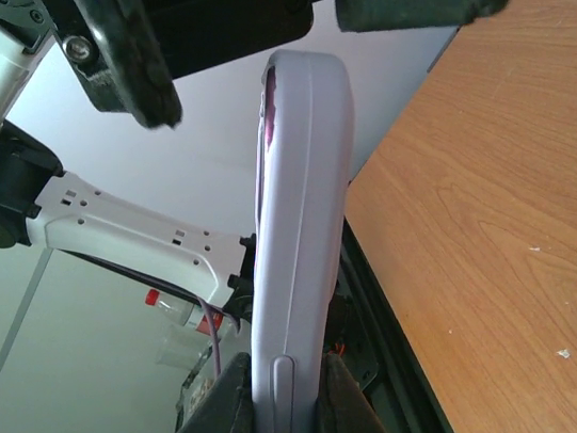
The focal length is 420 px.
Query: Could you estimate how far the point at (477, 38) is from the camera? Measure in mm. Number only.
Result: 519
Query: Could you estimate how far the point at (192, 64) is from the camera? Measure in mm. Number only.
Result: 128
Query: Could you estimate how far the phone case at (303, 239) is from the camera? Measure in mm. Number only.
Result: 61
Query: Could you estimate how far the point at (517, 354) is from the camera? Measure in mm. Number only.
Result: 285
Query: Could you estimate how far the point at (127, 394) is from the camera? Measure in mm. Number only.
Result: 1012
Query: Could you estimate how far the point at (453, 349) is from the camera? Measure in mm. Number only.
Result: 335
